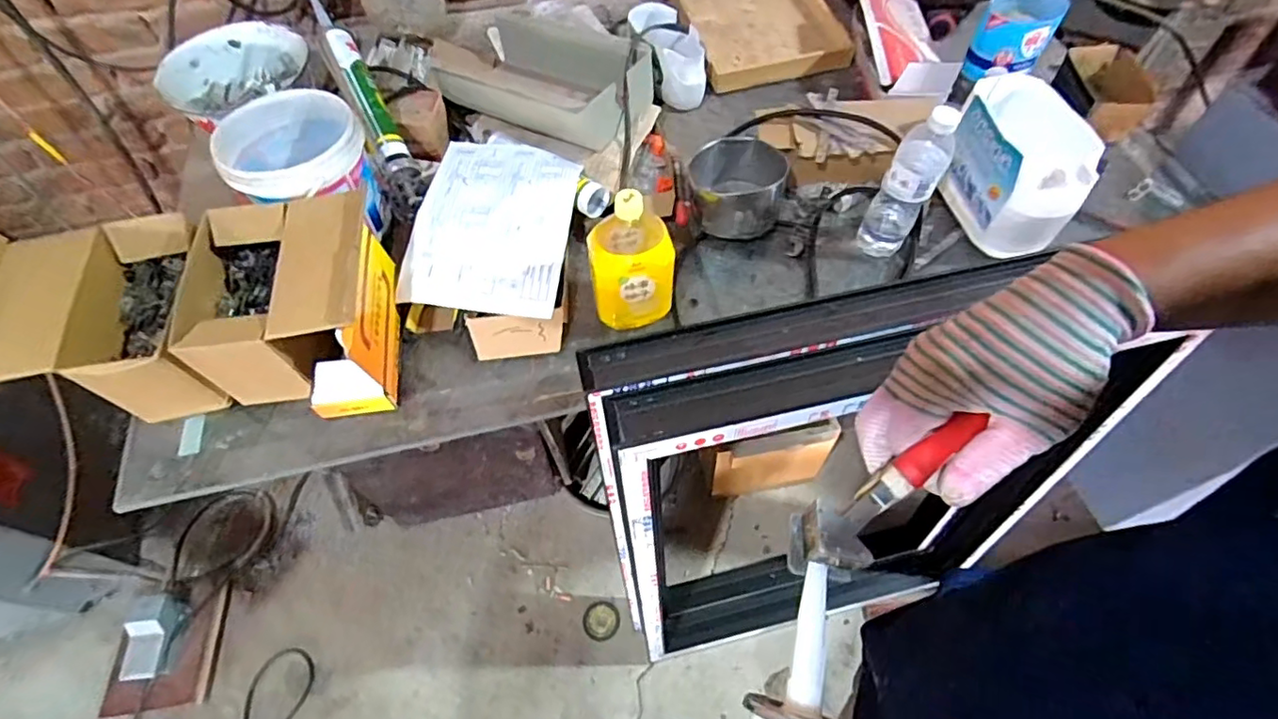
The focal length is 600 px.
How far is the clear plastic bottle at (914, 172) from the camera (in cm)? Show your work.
Edge pixels: (948, 105), (873, 256)
Actual span: about 21.3 cm
Span in pixels = sqrt((948 - 873)^2 + (256 - 105)^2) = 169 px
Depth = focal length * actual span / span in pixels = 600 * 21.3 / 169 = 75.6 cm
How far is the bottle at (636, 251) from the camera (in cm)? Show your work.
Edge pixels: (621, 190), (643, 327)
Actual span: about 16.8 cm
Span in pixels = sqrt((643 - 621)^2 + (327 - 190)^2) = 139 px
Depth = focal length * actual span / span in pixels = 600 * 16.8 / 139 = 72.5 cm
